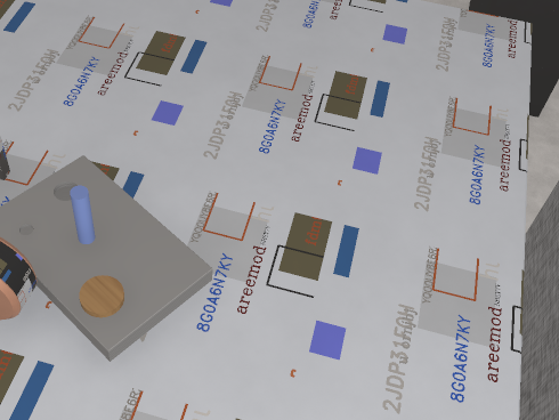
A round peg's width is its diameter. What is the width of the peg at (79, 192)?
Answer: 1.5 centimeters
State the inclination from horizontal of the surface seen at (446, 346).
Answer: 0 deg
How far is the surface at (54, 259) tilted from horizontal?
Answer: 0 deg
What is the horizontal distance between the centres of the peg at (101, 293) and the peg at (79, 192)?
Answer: 6.5 centimeters
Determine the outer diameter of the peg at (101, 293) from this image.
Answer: 3.6 centimeters
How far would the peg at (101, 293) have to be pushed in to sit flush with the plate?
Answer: 0.7 centimeters
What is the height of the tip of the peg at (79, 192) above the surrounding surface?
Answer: 6.2 centimeters
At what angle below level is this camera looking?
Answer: 51 deg
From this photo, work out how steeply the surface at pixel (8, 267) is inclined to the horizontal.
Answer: 49 deg
